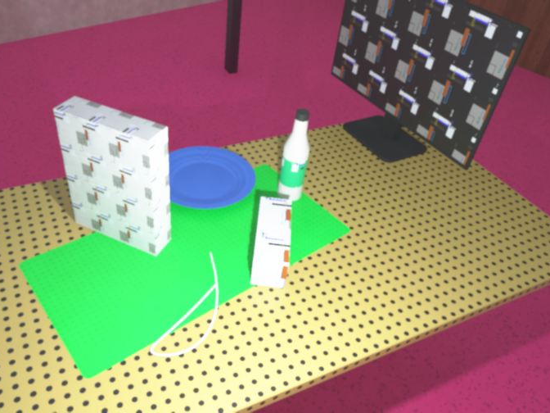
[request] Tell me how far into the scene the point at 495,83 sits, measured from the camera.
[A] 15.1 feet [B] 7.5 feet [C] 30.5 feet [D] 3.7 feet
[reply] D
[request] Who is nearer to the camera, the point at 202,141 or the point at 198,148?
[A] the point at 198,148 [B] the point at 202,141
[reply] A
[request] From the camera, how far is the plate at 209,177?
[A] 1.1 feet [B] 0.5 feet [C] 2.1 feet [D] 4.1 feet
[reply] D
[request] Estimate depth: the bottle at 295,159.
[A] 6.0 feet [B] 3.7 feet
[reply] B
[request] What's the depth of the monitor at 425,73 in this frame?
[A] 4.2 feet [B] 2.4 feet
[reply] A
